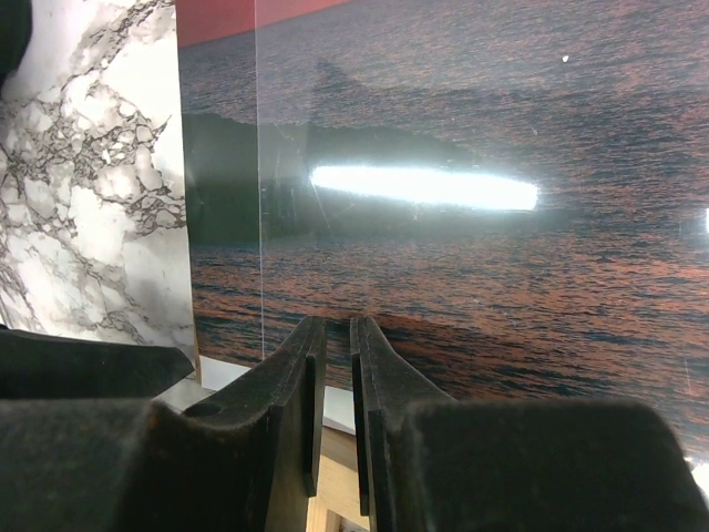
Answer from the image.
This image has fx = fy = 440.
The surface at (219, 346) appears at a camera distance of 7.8 in.
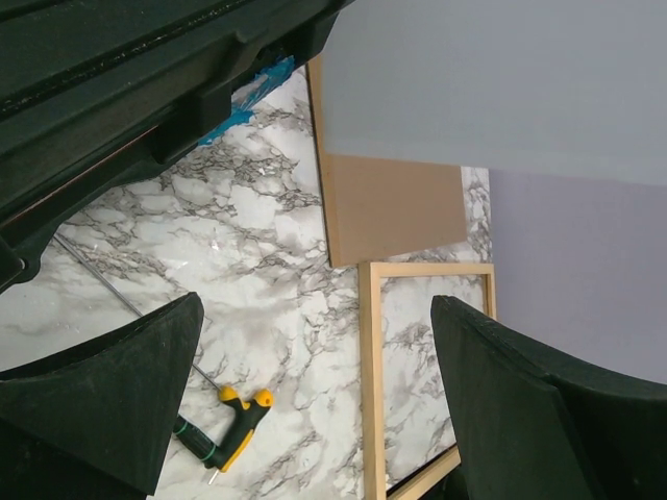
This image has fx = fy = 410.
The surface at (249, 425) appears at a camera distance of 14.6 in.
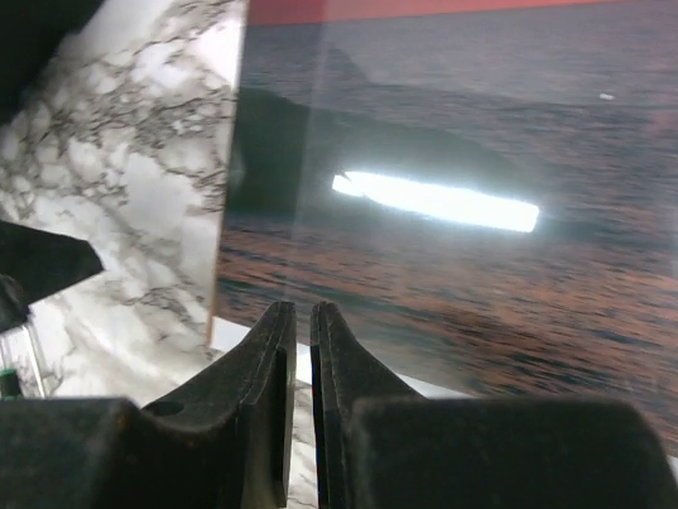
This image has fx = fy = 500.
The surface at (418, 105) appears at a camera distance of 7.4 in.
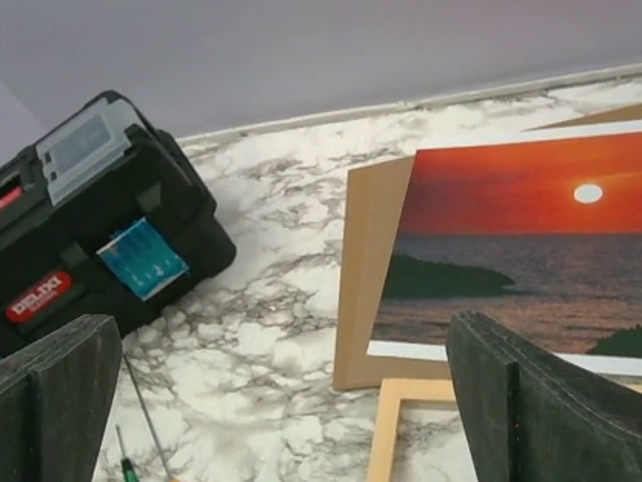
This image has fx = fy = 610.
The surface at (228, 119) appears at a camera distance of 37.2 in.
